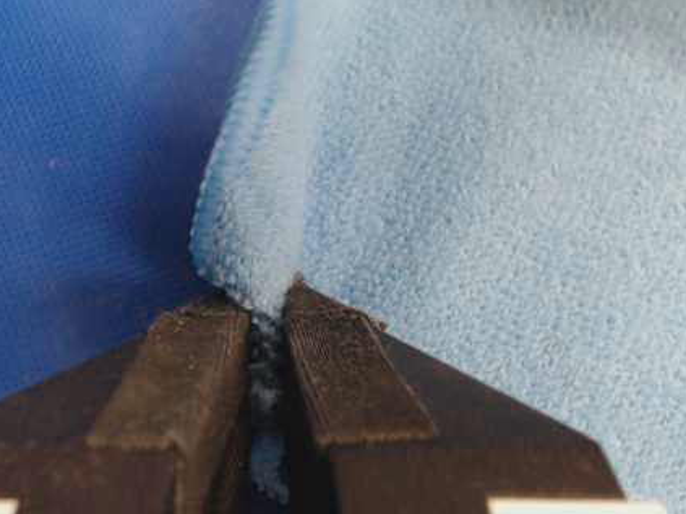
Is the surface at column 268, row 378 nearer to the point the photo was taken from than the surface at column 391, row 62? (yes/no)
yes
What is the distance between the surface at column 617, row 352 and the surface at column 583, row 169, measured point to point? [cm] Answer in a sentence.
I get 2.9 cm.
Taking depth into account, what's the distance between the surface at column 403, row 432 and the surface at column 268, row 378? [cm] Tell me briefly.
About 4.8 cm, straight-line.
Give me the direct distance from the surface at column 391, row 62 to the surface at column 560, row 213. [cm] Tell me briefly.
Best guess: 3.6 cm.
Distance of the surface at column 403, row 432 from the lens? [cm] Tell me briefly.
9.0 cm, roughly.
Say the depth of the surface at column 339, row 188. [cm] Tell me briefly.
Somewhere near 16.0 cm.
Give me the depth of the surface at column 583, row 169. [cm] Tell me briefly.
Somewhere near 16.3 cm.
